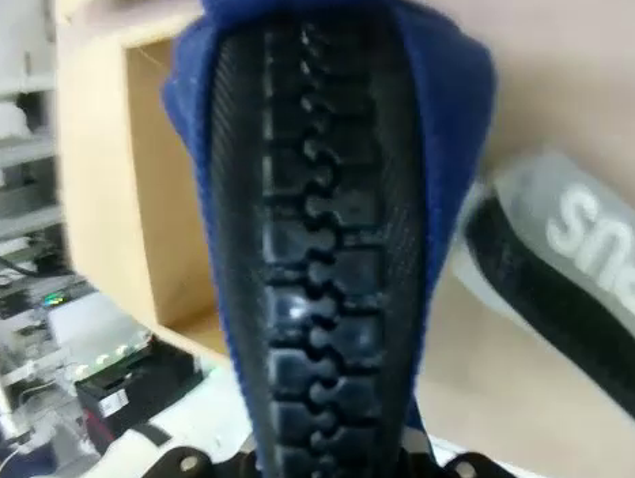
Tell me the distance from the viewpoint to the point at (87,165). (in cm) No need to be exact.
Roughly 42 cm.
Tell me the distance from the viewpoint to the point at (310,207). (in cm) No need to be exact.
Roughly 6 cm.
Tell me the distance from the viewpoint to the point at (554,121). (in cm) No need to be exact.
Roughly 25 cm.
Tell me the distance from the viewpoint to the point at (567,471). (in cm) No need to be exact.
Roughly 29 cm.
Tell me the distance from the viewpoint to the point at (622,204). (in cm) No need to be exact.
Roughly 23 cm.
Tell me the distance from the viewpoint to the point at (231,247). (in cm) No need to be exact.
Roughly 6 cm.
